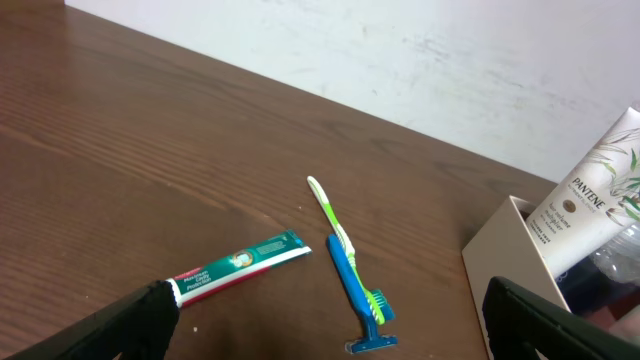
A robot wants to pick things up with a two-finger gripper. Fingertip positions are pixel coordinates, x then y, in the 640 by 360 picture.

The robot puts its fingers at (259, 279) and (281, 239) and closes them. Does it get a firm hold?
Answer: No

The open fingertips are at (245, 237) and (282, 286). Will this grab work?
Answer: Yes

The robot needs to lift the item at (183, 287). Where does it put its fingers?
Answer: [[233, 250], [264, 288]]

